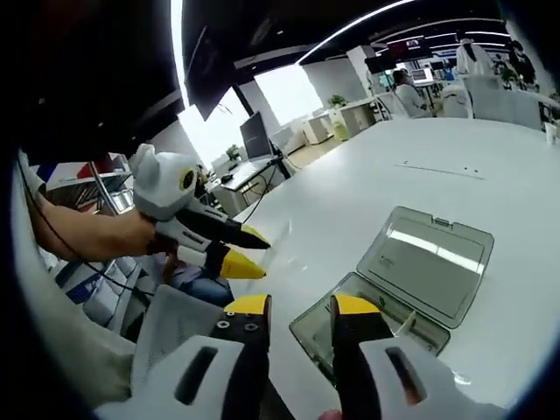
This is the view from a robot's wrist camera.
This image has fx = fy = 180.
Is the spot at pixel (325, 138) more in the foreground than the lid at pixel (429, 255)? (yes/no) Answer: No
